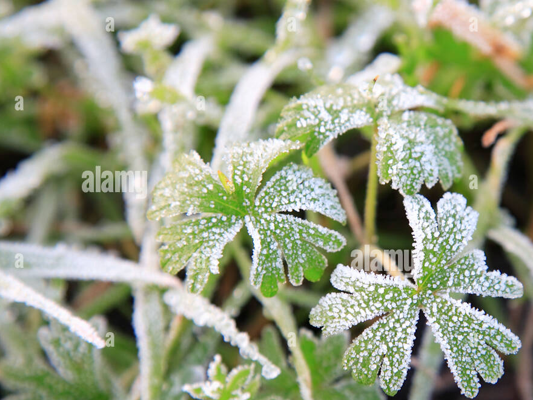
Let me know the depth of the plant stem seen at (370, 191). Give it in cm.

16.4 cm

